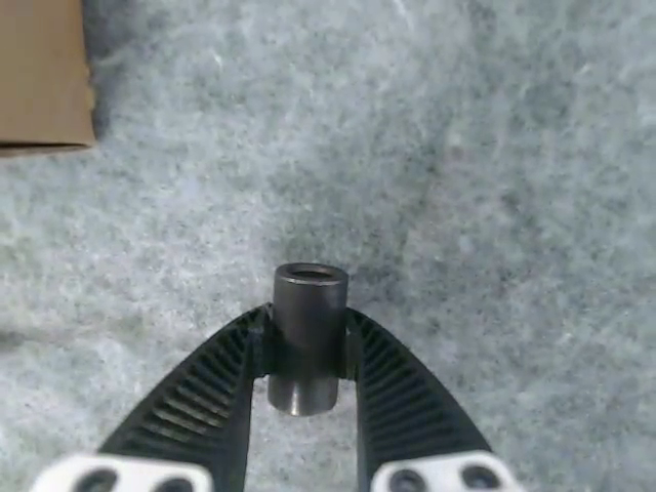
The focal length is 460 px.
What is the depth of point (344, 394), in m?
0.14
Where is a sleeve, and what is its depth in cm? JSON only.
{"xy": [310, 309], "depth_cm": 11.1}
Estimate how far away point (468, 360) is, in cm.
13.4
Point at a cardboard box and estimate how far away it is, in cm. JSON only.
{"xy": [41, 72], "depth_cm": 10.7}
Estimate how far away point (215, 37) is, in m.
0.12
